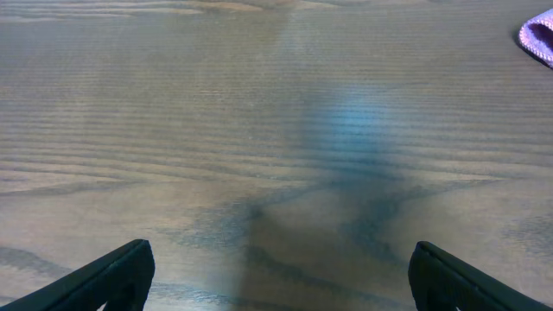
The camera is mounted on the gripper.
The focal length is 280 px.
The left/right gap between the gripper fingers and the purple cloth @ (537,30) measures 21.5 centimeters right.
In this camera frame, the fingers aim at the purple cloth once they move up.
The purple cloth lies at roughly 23.1 centimeters from the camera.
